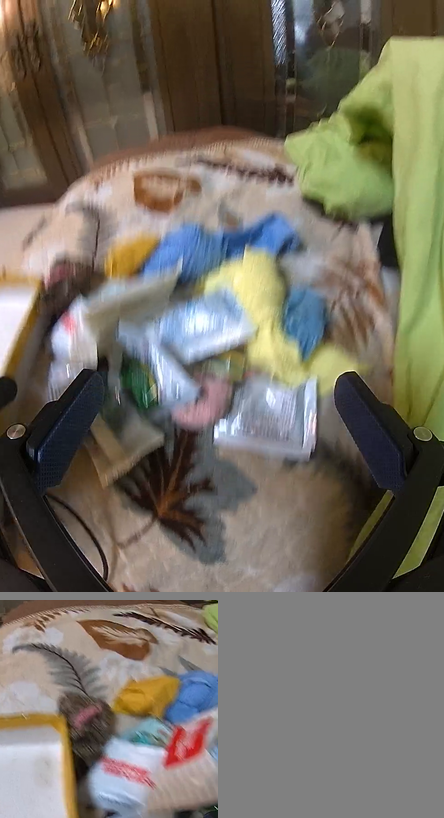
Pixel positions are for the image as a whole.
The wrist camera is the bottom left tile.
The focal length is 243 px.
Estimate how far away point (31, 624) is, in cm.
42.6
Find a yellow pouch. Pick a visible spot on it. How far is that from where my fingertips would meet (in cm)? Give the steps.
Where the fingertips would meet: at (101, 804), depth ≈ 13.1 cm
Yellow pouch: at (147, 697), depth ≈ 25.4 cm
Ahead = object depth - fingertip depth = 25.4 - 13.1 = 12.3 cm
Right of the fingertips ≈ 4.9 cm
Down from the fingertips ≈ -8.1 cm
Total distance = √(ahead² + right² + down²) = √(12.3² + 4.9² + (-8.1)²) = 15.5 cm
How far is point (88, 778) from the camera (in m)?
0.225
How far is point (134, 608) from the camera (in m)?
0.495
